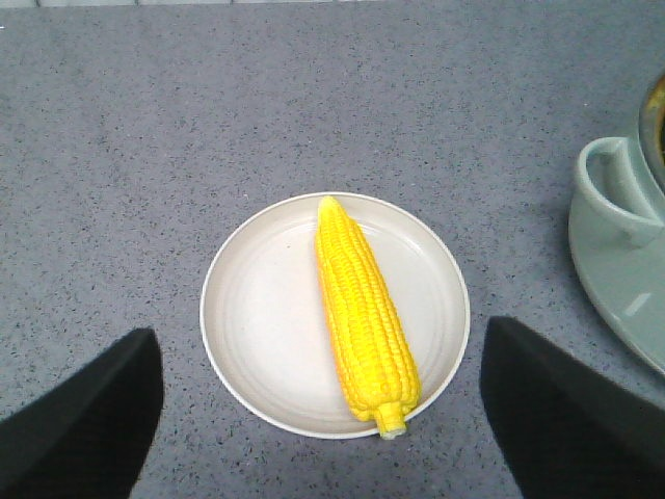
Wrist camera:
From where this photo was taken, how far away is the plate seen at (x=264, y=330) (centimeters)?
38 centimeters from the camera.
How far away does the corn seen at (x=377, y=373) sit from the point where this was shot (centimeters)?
32 centimeters, roughly.
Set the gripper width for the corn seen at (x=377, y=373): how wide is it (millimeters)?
Best guess: 47 millimeters.
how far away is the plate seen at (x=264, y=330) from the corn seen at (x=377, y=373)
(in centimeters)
That's roughly 10 centimeters.
